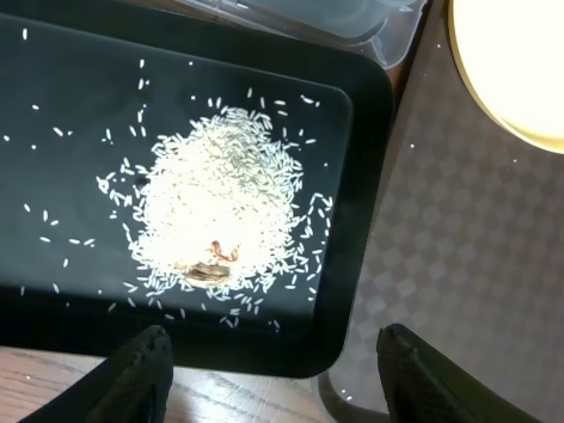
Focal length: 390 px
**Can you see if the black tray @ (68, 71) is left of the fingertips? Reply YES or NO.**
YES.

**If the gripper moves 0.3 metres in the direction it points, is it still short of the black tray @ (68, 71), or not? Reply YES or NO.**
NO.

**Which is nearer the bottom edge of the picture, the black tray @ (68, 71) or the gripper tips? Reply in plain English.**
The gripper tips are nearer the bottom of the picture than the black tray @ (68, 71).

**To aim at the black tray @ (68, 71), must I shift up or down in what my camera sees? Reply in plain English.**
In this camera frame, the fingers aim at the black tray @ (68, 71) once they move up.

